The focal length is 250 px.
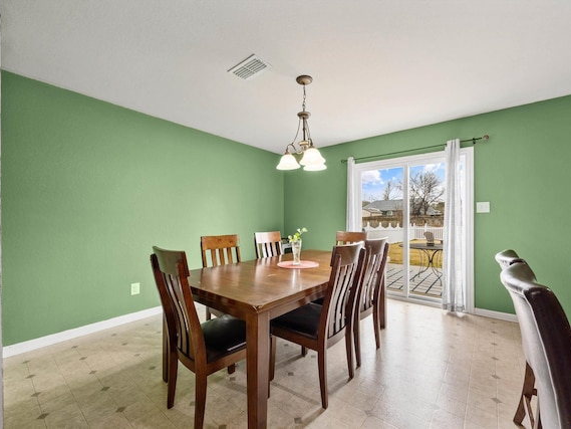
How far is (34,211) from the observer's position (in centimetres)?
242

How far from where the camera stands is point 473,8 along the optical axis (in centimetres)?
150

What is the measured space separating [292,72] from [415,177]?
2454 mm

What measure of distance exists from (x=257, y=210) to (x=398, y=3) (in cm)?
347

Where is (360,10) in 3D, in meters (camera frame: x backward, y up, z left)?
(-1.54, 1.26, -0.47)

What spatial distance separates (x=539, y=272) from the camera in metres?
2.63

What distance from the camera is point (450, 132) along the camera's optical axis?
3200mm

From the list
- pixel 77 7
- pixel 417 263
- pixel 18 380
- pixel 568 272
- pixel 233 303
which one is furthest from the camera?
pixel 417 263

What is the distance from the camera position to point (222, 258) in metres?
2.47

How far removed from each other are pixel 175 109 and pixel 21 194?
1629mm

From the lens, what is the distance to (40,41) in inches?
75.1

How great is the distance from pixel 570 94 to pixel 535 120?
33 centimetres

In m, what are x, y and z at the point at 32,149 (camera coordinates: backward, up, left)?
(-2.41, 0.59, 2.29)

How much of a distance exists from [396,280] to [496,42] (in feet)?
11.6

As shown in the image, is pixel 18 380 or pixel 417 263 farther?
pixel 417 263

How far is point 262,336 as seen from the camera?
1235 mm

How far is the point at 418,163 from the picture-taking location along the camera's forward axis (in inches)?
138

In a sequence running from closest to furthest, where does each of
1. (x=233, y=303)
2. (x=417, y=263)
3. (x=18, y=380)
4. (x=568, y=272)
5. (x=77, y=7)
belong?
1. (x=233, y=303)
2. (x=77, y=7)
3. (x=18, y=380)
4. (x=568, y=272)
5. (x=417, y=263)

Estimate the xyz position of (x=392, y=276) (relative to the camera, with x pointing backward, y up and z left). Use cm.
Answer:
(-460, -116, -200)

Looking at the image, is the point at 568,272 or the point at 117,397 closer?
the point at 117,397

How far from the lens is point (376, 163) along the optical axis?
3885 mm

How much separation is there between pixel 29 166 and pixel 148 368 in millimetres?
2084
